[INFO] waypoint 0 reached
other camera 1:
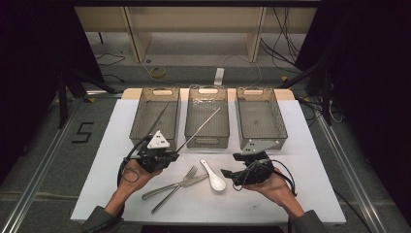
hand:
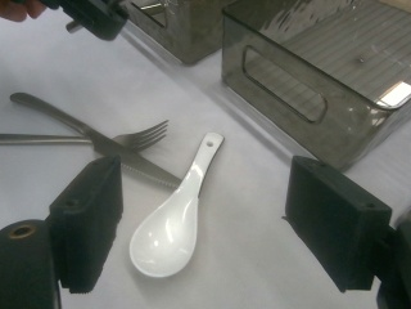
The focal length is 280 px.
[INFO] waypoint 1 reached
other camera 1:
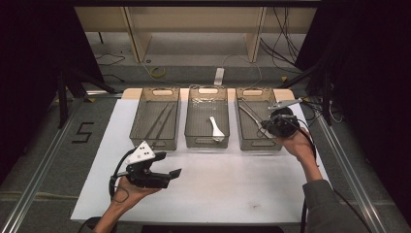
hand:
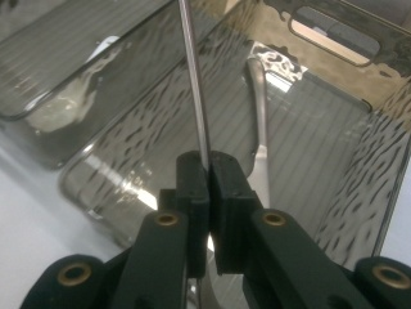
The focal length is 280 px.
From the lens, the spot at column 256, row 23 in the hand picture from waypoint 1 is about 0.301 meters away.
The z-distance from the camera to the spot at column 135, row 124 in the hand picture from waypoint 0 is 0.266 meters.
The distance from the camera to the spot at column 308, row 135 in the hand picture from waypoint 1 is 0.274 meters.
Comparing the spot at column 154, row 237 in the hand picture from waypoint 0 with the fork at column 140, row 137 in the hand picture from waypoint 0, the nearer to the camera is the spot at column 154, row 237 in the hand picture from waypoint 0.
